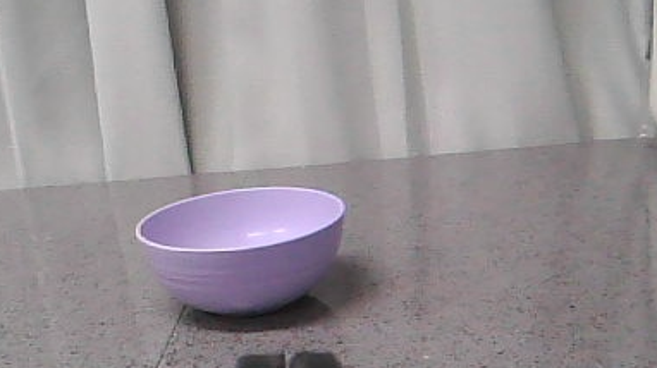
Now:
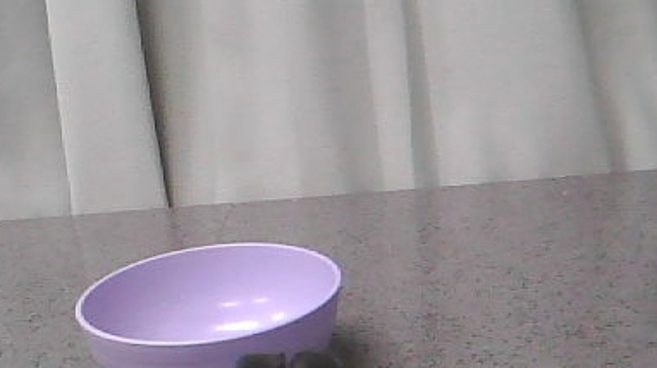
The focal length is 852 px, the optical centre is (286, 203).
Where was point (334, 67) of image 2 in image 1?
[338, 51]
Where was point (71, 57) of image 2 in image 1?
[107, 41]
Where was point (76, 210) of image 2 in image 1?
[110, 177]
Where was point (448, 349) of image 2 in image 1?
[431, 270]
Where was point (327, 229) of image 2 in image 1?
[332, 189]
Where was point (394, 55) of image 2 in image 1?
[390, 40]
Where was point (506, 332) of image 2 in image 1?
[479, 258]
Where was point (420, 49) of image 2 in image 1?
[413, 34]
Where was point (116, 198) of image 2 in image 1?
[145, 166]
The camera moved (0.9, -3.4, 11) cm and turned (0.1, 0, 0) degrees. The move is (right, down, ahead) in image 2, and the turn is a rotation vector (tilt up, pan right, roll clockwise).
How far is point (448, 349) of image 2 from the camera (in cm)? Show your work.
Match in image 1: (431, 270)
Lens distortion: small
Corrected for the turn = (431, 270) rotated by (-0.1, 0, 0) degrees = (431, 271)
Disparity in y = 271 - 349 = -78 px
Pixels from centre = 271 - 203 = 68 px
Depth = (focal length * move down - pixels from centre * move ahead) / disparity = (852 * (-3.4) - 68 * 11) / (-78) = (-2896.8 - 748) / (-78) = -3644.8 / (-78) = 46.7 cm
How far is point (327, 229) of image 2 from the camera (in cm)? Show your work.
Match in image 1: (332, 189)
Lens distortion: small
Corrected for the turn = (332, 189) rotated by (-0.1, 0, 0) degrees = (332, 190)
Disparity in y = 190 - 229 = -39 px
Pixels from centre = 190 - 203 = -13 px
Depth = (focal length * move down - pixels from centre * move ahead) / disparity = (852 * (-3.4) - (-13) * 11) / (-39) = (-2896.8 - (-143)) / (-39) = -2753.8 / (-39) = 70.6 cm
